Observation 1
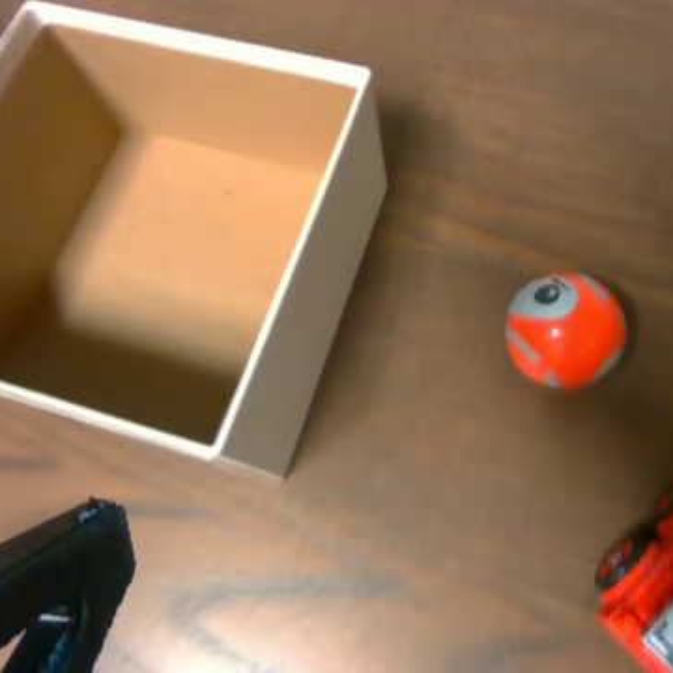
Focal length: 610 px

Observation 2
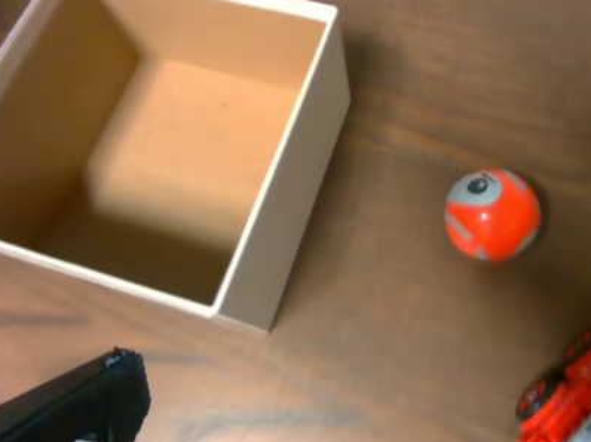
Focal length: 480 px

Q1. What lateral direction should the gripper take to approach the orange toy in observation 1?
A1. Right

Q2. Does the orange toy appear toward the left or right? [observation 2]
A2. Right

